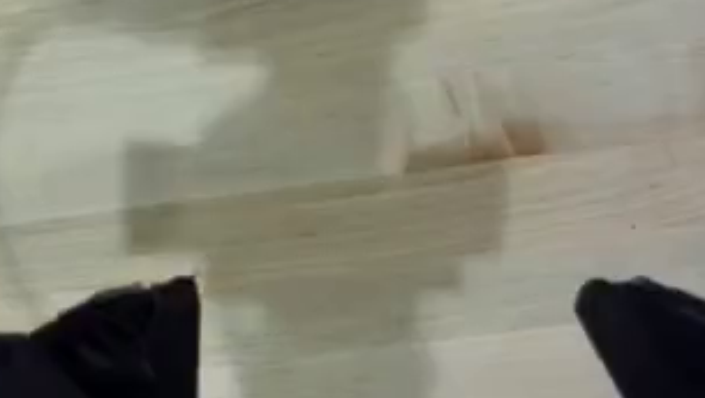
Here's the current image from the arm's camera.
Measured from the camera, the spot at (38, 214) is 17 in away.
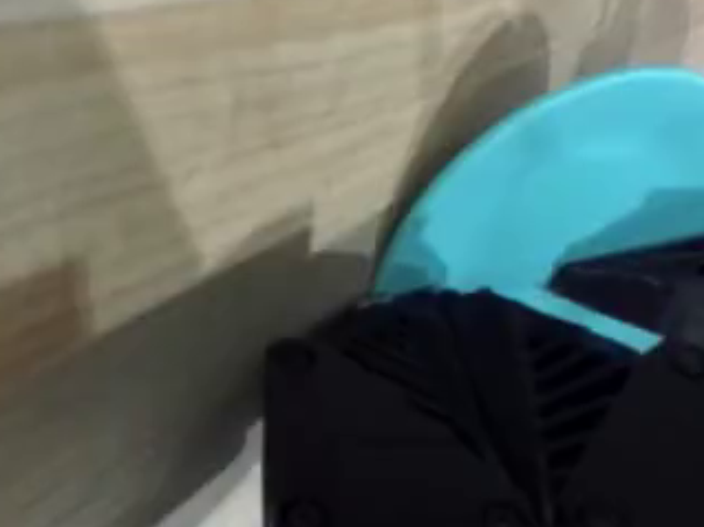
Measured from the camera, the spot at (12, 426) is 4 in away.
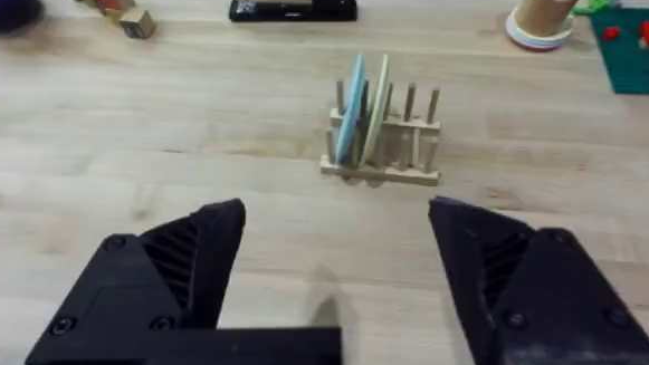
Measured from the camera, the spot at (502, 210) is 17 in away.
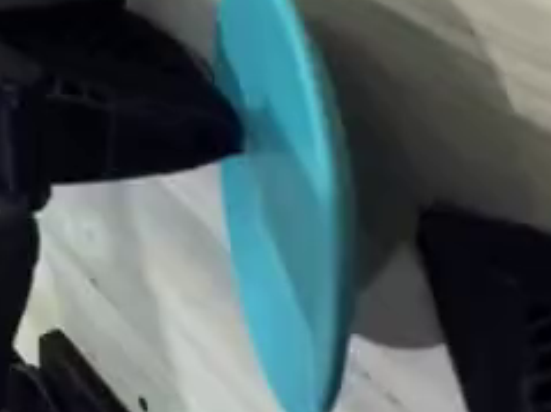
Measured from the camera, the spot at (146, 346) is 15 in away.
